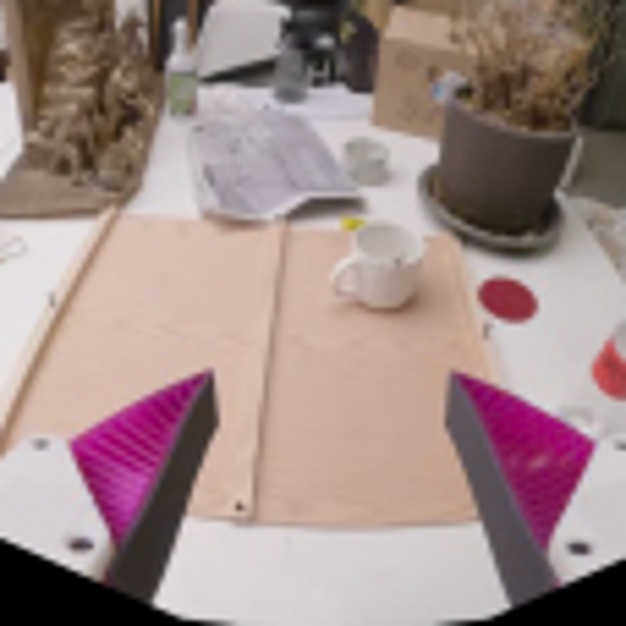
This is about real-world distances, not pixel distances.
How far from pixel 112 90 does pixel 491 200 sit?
68.8cm

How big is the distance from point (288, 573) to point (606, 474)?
0.37 m

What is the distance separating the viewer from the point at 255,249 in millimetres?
688

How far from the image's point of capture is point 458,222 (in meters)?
0.70

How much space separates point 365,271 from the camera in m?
0.57

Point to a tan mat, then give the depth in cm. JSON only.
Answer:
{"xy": [271, 359], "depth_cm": 55.4}

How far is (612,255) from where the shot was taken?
1.15 meters

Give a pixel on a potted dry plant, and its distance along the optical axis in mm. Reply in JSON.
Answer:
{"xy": [507, 140], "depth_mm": 604}

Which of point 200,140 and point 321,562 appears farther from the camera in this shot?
point 200,140

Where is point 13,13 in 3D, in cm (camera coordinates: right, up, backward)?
(-51.8, 45.5, -56.3)

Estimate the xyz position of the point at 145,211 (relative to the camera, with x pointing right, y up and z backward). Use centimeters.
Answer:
(-27.5, 15.5, -73.9)

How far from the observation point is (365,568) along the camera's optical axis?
1.284 feet

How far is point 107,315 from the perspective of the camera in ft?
1.89

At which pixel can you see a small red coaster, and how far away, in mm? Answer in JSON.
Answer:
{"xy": [507, 299], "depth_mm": 646}

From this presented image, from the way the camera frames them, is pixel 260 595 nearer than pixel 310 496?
Yes

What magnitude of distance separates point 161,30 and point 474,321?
99.40 inches

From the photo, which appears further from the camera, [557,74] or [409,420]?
[557,74]

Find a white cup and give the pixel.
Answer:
(381, 260)

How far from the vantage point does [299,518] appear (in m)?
0.42

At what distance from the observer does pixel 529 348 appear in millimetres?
585

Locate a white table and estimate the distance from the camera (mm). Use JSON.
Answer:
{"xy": [326, 579], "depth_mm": 382}

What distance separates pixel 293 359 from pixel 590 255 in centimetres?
54.7
